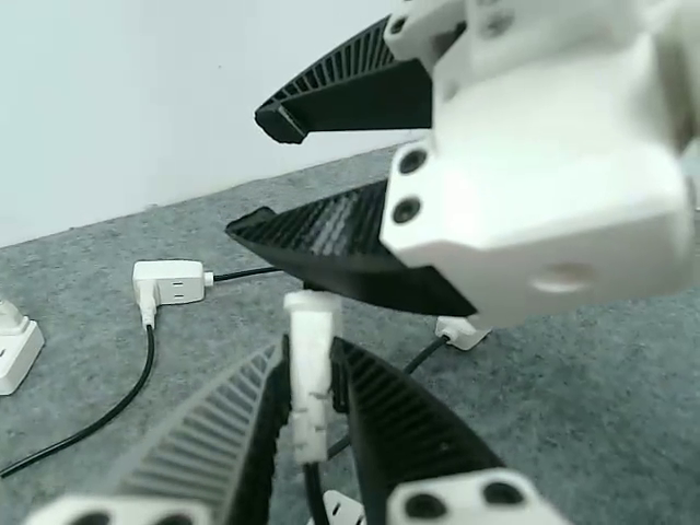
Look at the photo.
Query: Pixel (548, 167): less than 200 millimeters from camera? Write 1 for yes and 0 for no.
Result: 1
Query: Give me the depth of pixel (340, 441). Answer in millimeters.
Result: Pixel (340, 441) sits about 279 millimeters away.
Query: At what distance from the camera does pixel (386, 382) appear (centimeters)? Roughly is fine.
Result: I'd say 10 centimeters.
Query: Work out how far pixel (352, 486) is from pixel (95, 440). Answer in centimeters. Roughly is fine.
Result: Just about 14 centimeters.
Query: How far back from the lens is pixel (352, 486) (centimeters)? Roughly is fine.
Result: The camera is 26 centimeters from pixel (352, 486).
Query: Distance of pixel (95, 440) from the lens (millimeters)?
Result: About 273 millimeters from the camera.
